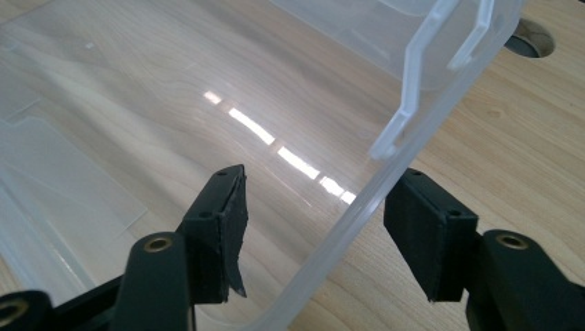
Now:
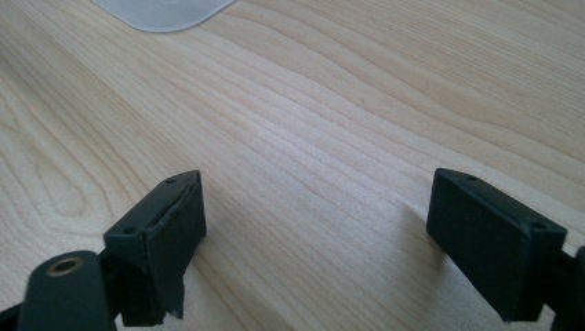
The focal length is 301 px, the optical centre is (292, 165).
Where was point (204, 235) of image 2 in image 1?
on the gripper
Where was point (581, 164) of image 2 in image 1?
out of view
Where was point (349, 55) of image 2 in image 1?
out of view
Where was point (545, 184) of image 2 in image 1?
out of view
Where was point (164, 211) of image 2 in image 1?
on the gripper
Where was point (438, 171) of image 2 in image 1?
on the gripper
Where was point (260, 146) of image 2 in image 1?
out of view
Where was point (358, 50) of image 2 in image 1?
out of view
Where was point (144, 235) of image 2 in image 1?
on the gripper
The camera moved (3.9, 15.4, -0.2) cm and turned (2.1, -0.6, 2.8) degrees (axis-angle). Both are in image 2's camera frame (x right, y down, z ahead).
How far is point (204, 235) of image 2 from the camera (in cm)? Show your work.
In image 1: it moves with the camera, so can't triangulate
Estimated depth: about 10.1 cm
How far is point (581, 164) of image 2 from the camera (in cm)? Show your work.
In image 1: out of view, so can't triangulate
Estimated depth: about 11.6 cm
